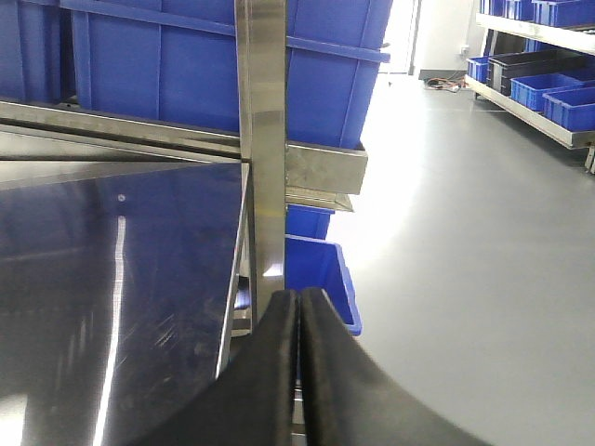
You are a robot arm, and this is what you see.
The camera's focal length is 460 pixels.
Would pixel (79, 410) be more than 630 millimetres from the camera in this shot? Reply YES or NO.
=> NO
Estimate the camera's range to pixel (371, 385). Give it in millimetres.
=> approx. 75 millimetres
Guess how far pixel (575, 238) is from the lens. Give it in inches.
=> approx. 82.3 inches
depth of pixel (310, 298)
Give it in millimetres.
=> approx. 110 millimetres
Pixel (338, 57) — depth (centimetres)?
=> approx. 69.2 centimetres
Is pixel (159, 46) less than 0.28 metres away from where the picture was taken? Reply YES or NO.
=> NO
